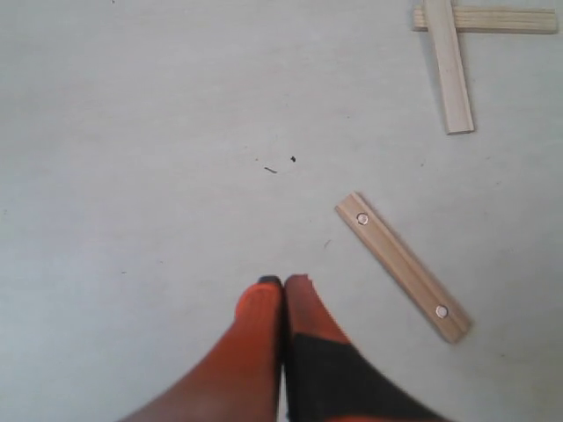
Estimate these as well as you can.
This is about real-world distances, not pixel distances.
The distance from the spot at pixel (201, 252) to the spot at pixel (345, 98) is 14.6 centimeters.
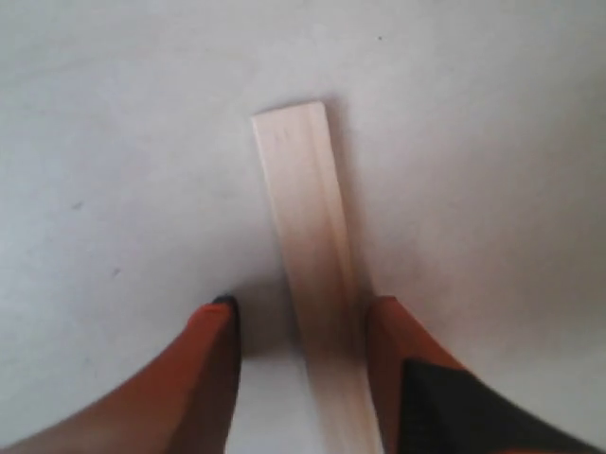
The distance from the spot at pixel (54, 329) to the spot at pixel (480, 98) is 11.8 centimeters.
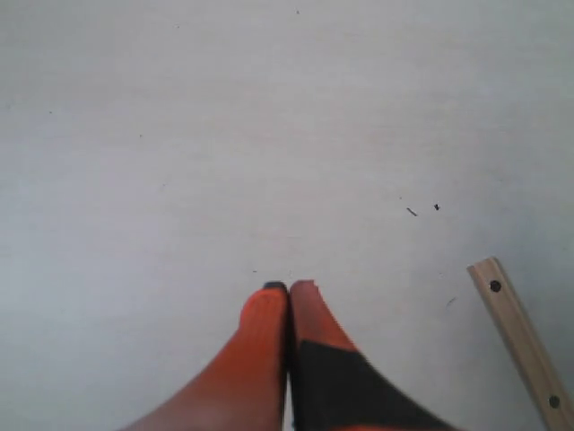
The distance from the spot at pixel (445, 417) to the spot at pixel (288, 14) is 29.2 centimeters.
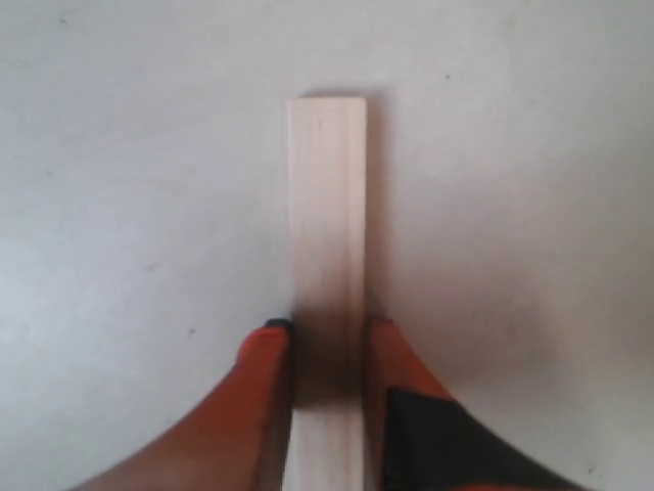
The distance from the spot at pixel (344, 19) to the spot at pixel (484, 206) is 5.0 centimeters.
